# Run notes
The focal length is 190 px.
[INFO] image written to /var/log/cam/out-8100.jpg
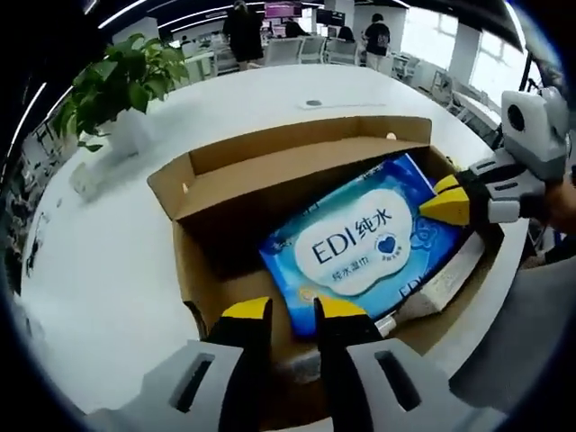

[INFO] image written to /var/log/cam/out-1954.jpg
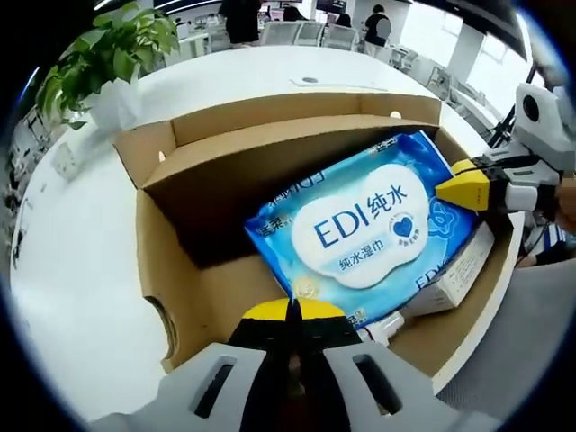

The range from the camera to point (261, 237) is 5 inches.
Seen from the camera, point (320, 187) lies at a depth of 5 inches.
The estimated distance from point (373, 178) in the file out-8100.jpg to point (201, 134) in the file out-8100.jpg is 14 inches.
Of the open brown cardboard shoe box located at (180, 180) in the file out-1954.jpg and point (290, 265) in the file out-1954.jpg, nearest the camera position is the open brown cardboard shoe box located at (180, 180) in the file out-1954.jpg.
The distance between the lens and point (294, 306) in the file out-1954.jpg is 4 inches.
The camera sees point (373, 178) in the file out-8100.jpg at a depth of 6 inches.
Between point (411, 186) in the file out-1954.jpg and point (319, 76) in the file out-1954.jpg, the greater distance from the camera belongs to point (319, 76) in the file out-1954.jpg.
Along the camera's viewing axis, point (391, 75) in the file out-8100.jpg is 115 inches out.
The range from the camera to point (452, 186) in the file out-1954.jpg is 4 inches.
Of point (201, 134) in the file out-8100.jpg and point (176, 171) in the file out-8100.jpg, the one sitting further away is point (201, 134) in the file out-8100.jpg.
